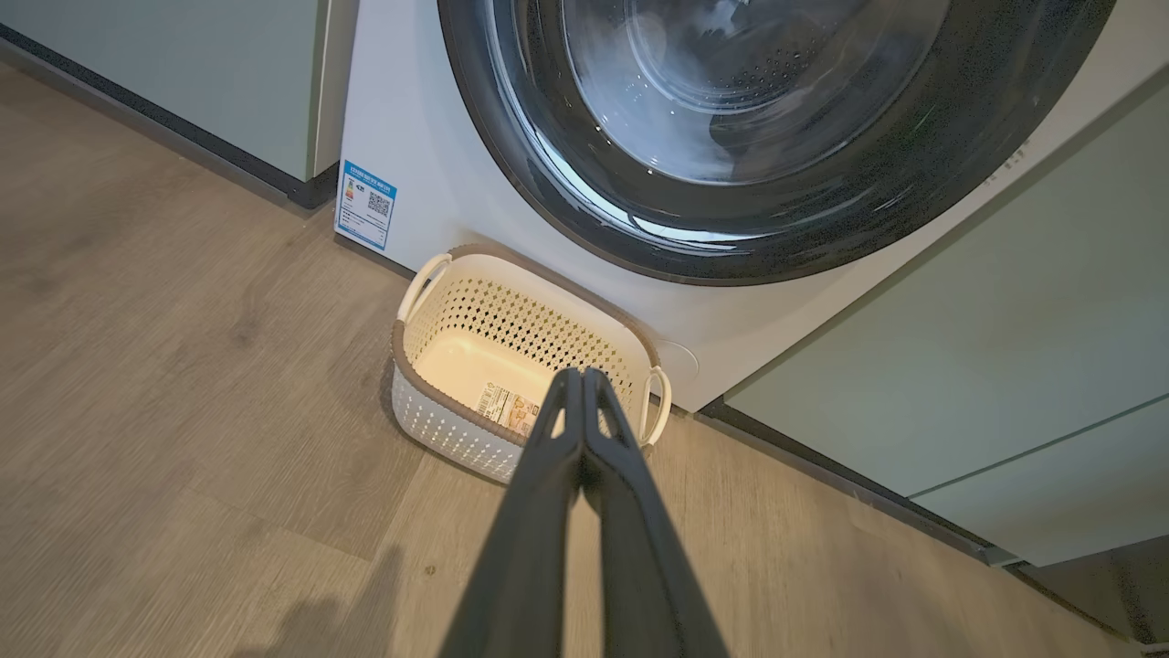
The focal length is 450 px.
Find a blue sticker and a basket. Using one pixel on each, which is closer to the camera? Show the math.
Blue sticker: pixel (367, 193), depth ≈ 54.2 cm
Basket: pixel (493, 327), depth ≈ 60.9 cm
Depths: 54.2 < 60.9
Answer: blue sticker
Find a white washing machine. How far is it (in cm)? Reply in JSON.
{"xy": [720, 152], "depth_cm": 41.7}
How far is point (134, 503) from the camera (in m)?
0.367
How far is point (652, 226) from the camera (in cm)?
45.1
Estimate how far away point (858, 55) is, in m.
0.342
